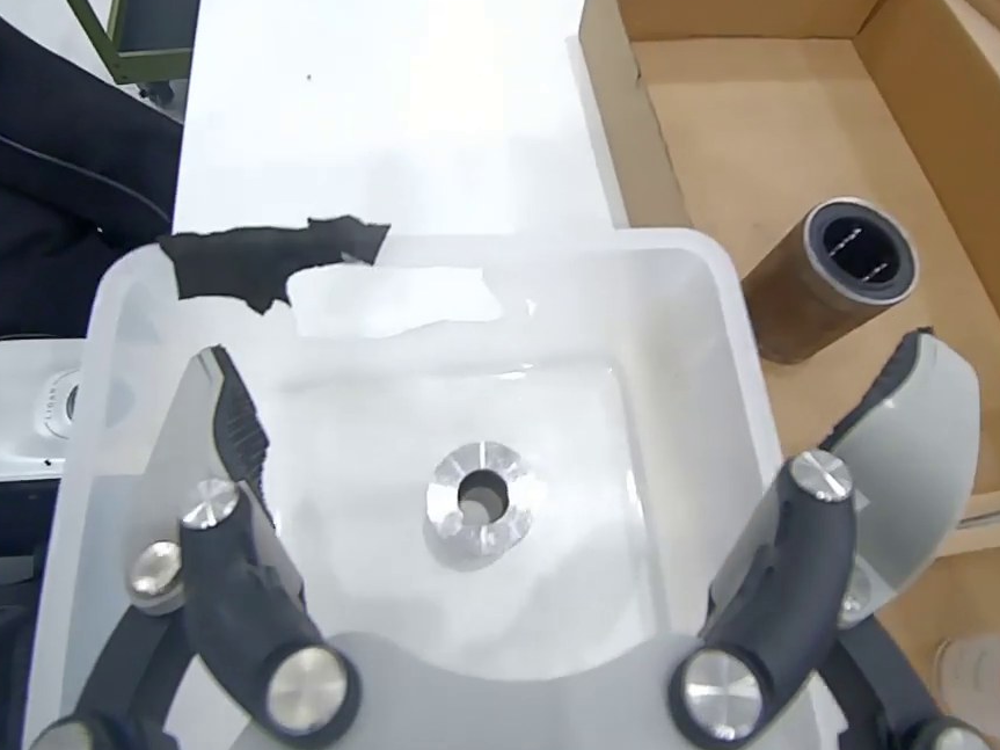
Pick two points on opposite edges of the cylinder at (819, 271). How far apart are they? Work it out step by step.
Physical size ≈ 5.0 cm
Edges: (792, 227), (854, 328)
Apparent size = √((854 - 792)² + (328 - 227)²) = 119 px
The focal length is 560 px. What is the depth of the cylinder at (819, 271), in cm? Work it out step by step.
Depth = focal length × physical size / apparent size = 560 × 5.0 / 119 = 23.5 cm
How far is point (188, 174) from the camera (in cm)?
29.4
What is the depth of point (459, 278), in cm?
19.0
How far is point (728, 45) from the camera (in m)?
0.37
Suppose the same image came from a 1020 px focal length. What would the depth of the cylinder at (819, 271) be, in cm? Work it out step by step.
Depth = focal length × physical size / apparent size = 1020 × 5.0 / 119 = 42.9 cm
